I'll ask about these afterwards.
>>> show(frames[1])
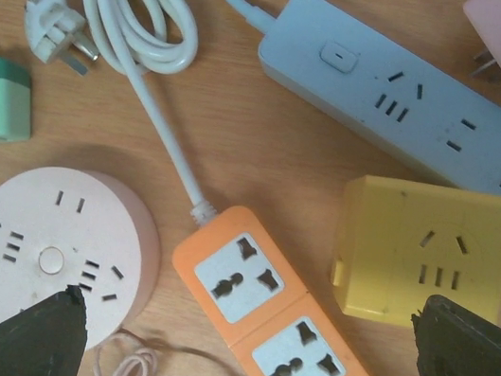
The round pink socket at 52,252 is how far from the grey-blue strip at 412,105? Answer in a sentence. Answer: Measured in 3D, the distance from the grey-blue strip at 412,105 to the round pink socket at 52,252 is 19.9 cm.
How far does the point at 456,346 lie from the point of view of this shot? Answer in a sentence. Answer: Along the camera's viewing axis, the point at 456,346 is 7.5 cm out.
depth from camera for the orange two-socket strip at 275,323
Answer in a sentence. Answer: The orange two-socket strip at 275,323 lies at roughly 18.1 cm from the camera.
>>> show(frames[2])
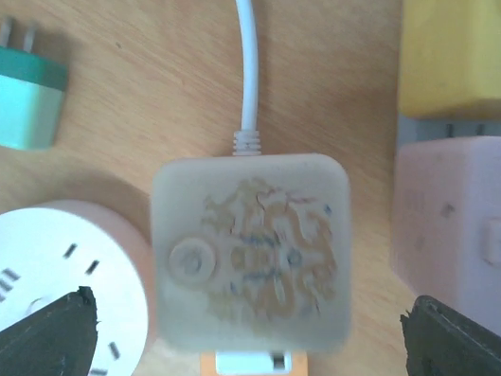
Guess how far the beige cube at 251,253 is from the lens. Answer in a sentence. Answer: Along the camera's viewing axis, the beige cube at 251,253 is 10.2 cm out.
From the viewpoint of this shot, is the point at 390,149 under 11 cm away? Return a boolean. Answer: False
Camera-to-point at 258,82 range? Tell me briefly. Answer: The depth of the point at 258,82 is 18.7 cm.
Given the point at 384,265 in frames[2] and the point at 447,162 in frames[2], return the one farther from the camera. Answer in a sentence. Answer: Seen from the camera, of the point at 384,265 in frames[2] and the point at 447,162 in frames[2] the further one is the point at 384,265 in frames[2].
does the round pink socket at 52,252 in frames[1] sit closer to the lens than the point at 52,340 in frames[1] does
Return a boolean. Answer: False
